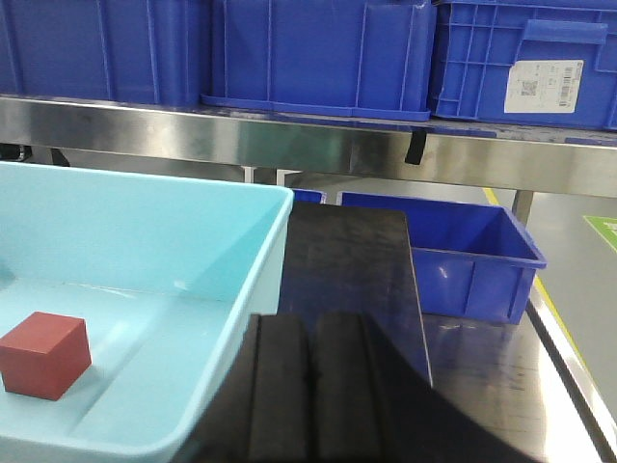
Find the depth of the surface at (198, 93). roughly 70.5 centimetres
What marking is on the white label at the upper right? It has a printed black-and-white square code on it.
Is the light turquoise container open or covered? It is open at the top, with no lid on it.
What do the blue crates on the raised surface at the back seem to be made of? Hard plastic
